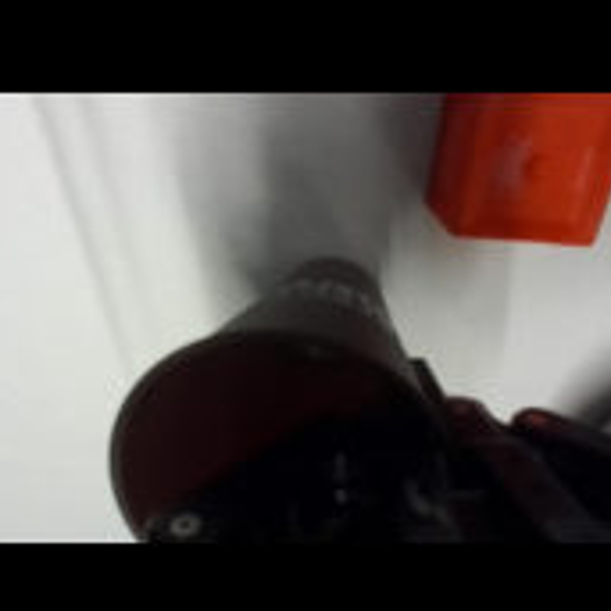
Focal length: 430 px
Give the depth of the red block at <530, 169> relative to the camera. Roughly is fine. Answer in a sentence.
In camera coordinates, the red block at <530, 169> has a depth of 0.15 meters.

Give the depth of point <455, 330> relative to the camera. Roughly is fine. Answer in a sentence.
In camera coordinates, point <455, 330> has a depth of 0.23 meters.

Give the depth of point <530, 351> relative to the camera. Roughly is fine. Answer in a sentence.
In camera coordinates, point <530, 351> has a depth of 0.24 meters.

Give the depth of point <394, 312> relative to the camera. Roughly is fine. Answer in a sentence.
In camera coordinates, point <394, 312> has a depth of 0.23 meters.

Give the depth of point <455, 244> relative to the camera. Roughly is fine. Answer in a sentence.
In camera coordinates, point <455, 244> has a depth of 0.22 meters.

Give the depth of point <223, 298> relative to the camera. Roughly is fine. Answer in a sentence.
In camera coordinates, point <223, 298> has a depth of 0.24 meters.

